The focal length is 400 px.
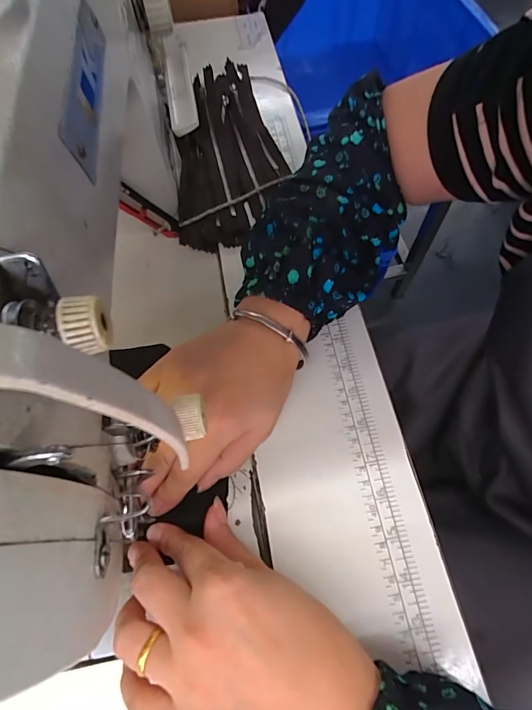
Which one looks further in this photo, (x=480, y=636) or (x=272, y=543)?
(x=480, y=636)

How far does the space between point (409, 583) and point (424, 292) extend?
106.2 cm

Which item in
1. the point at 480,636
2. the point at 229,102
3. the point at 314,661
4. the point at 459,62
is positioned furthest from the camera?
the point at 229,102

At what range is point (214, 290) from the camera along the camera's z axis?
355 millimetres

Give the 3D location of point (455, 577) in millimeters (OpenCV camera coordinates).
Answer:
(154, 181, 321)

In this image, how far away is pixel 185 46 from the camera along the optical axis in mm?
499

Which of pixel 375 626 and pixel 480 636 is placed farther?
pixel 480 636

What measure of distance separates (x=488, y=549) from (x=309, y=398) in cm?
20.7

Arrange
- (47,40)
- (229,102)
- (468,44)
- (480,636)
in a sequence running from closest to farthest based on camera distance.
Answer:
(47,40) → (480,636) → (229,102) → (468,44)

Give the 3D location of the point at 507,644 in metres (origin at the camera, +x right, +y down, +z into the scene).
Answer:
(0.189, 0.226, 0.310)

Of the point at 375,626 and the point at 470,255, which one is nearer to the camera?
the point at 375,626

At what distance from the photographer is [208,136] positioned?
1.326 feet

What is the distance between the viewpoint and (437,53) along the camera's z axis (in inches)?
28.42

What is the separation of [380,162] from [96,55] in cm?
21.2

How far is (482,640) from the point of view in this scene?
1.008 feet

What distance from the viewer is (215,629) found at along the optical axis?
188mm

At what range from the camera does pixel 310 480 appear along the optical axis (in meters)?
0.285

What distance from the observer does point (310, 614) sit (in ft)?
0.670

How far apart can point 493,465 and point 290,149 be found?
38.1 centimetres

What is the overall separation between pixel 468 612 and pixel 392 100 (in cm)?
41.3

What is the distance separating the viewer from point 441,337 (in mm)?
507

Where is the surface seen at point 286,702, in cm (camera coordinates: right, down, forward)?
(0.9, 16.2, 18.5)

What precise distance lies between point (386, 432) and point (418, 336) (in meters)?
0.264
